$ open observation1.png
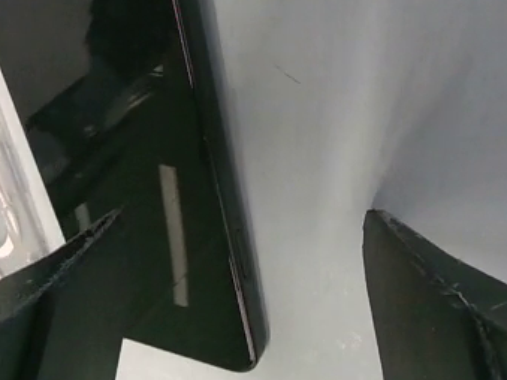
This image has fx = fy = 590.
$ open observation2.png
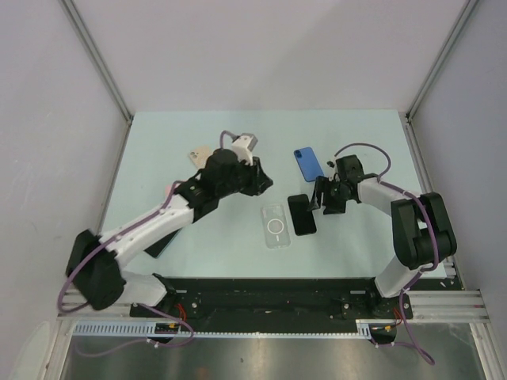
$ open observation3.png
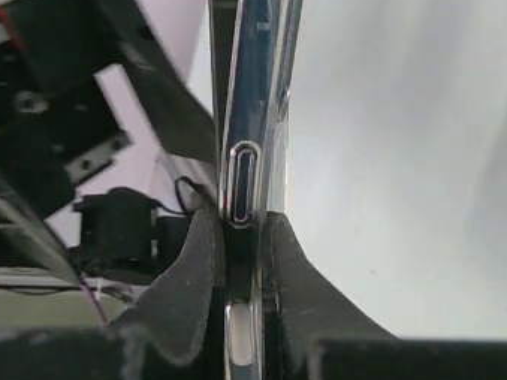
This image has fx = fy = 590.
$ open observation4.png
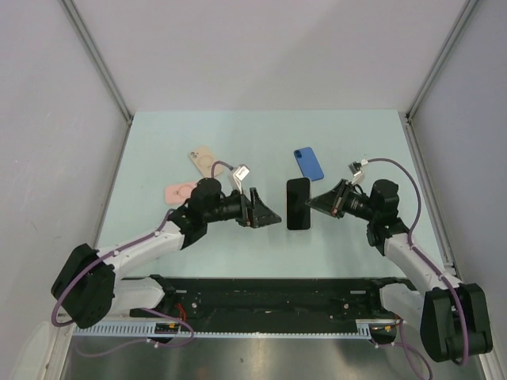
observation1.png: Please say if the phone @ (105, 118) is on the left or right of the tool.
Left for the phone @ (105, 118).
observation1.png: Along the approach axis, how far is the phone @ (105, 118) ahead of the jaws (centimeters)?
3.0 cm.
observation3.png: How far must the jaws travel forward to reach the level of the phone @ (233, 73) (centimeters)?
Approximately 1.0 cm.
